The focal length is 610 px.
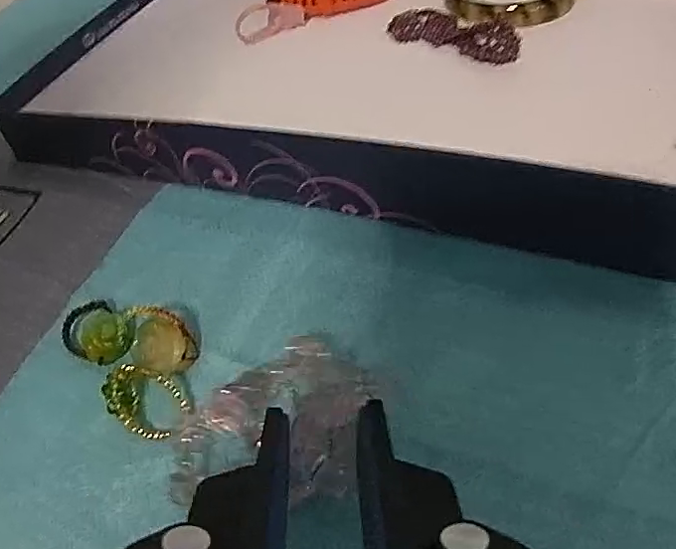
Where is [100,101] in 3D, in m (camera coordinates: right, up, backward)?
(-0.117, 0.086, -0.279)

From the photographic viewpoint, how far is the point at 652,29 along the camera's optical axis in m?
0.218

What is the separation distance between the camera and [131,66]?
295 millimetres

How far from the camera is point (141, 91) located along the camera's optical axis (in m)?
0.277

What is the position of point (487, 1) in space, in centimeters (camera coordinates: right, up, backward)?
(7.0, 12.7, -25.8)

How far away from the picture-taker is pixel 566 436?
0.125 m

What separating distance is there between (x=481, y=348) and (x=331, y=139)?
6.8 cm

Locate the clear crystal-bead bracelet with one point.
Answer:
(261, 399)

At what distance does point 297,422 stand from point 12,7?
573mm

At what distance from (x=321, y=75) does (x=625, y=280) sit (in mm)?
153

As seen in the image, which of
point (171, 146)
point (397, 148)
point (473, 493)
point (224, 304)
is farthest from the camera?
point (171, 146)

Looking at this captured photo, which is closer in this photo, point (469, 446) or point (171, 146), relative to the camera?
point (469, 446)

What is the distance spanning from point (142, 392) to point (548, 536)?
10.8 cm

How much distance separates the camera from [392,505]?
0.294 ft

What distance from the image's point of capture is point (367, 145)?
0.158 meters

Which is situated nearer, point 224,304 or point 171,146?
point 224,304

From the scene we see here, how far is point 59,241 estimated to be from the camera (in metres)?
0.217

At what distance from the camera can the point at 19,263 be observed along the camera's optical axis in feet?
0.706
